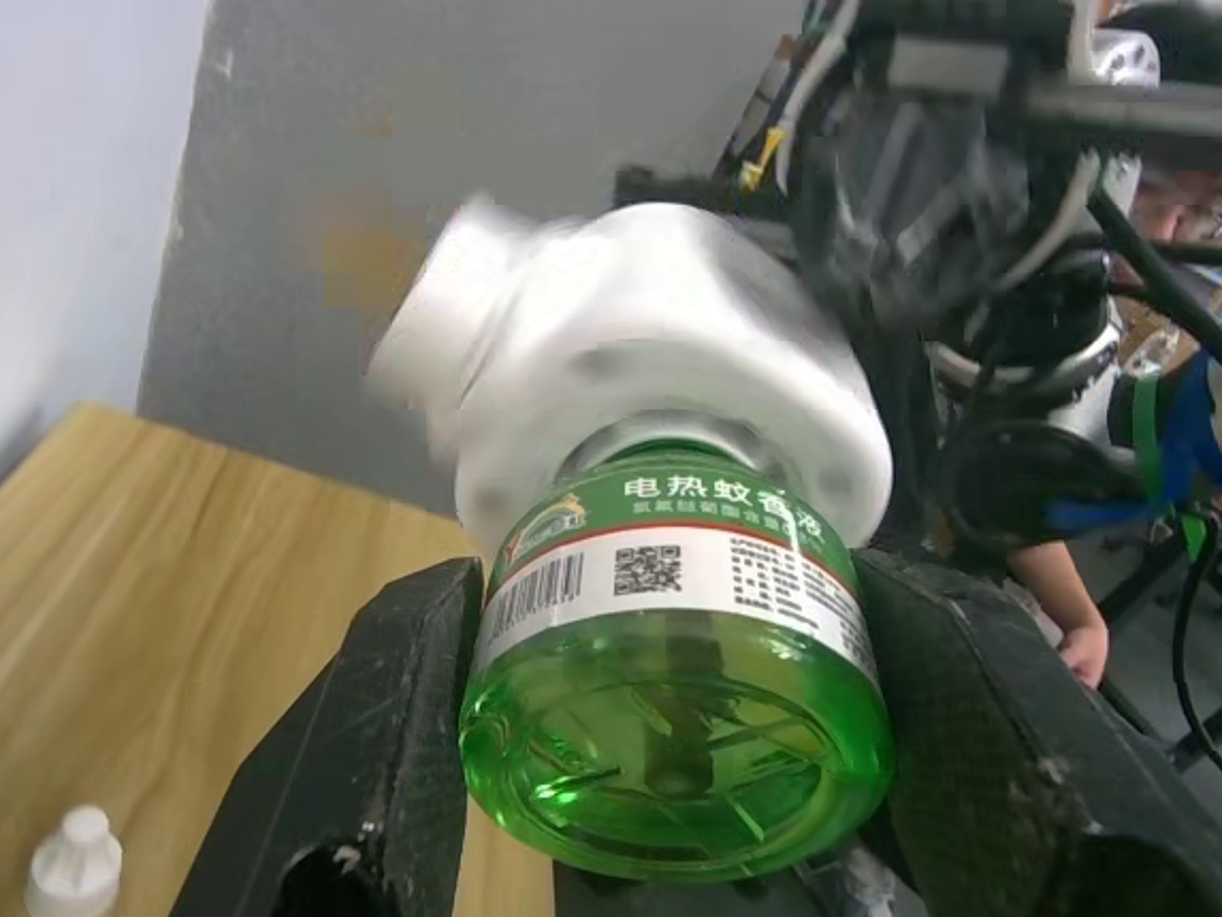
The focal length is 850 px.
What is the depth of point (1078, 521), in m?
0.284
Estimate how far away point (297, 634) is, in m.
0.421
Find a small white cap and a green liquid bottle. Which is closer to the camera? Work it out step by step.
Small white cap: pixel (73, 864), depth ≈ 26.7 cm
Green liquid bottle: pixel (672, 694), depth ≈ 7.4 cm
Compare the depths: 7.4 < 26.7
Closer: green liquid bottle
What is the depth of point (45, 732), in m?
0.324
